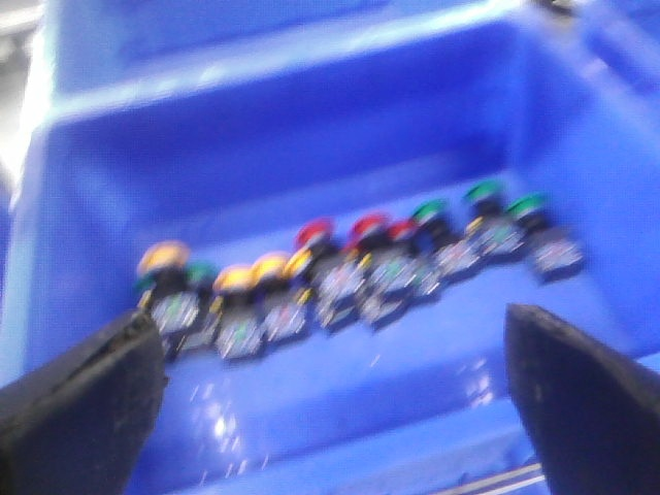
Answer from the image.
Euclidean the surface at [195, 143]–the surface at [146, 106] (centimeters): 5.4
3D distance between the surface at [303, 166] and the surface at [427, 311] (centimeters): 18.6
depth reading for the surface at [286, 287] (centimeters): 43.7
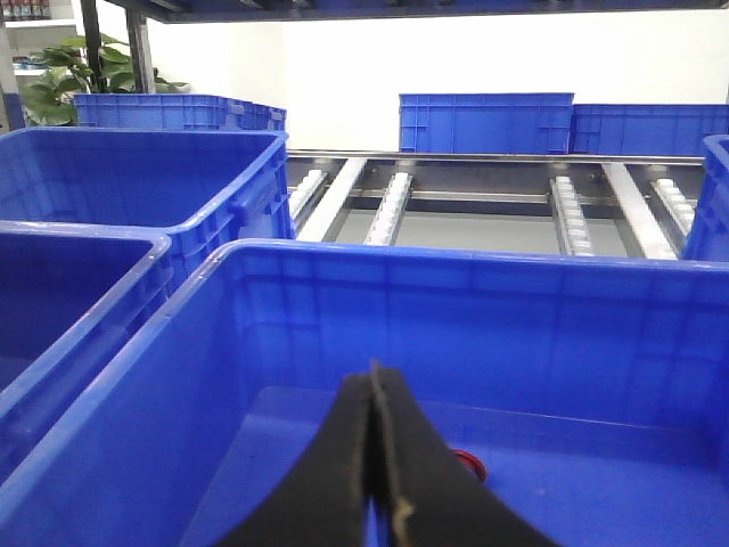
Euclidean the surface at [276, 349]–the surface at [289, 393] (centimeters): 4.9
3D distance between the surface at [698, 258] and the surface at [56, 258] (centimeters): 71.2
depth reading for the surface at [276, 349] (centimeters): 53.2
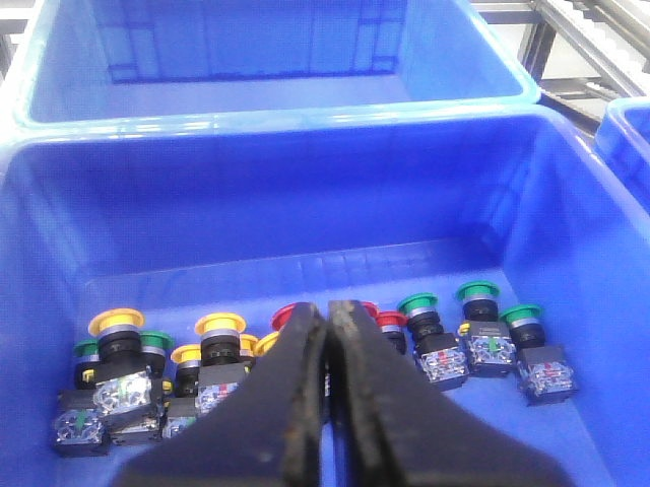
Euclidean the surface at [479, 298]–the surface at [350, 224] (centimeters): 13.2
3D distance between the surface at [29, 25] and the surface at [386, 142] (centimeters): 34.1
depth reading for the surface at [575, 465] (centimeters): 37.4
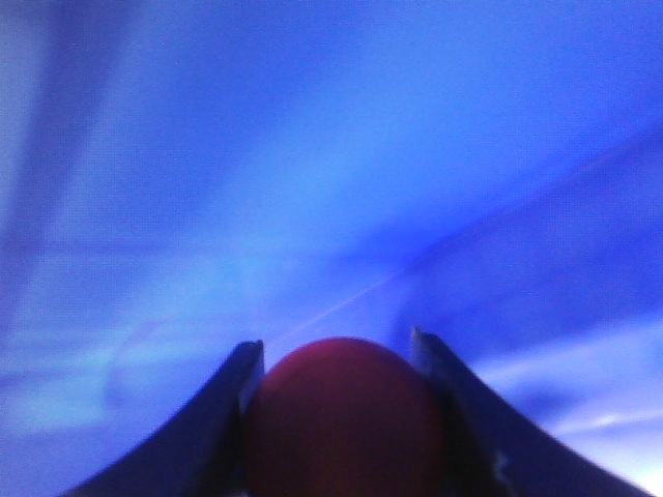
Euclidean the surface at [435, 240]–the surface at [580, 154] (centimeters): 5.6
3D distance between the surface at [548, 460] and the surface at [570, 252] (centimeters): 9.3
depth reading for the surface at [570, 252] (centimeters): 14.7
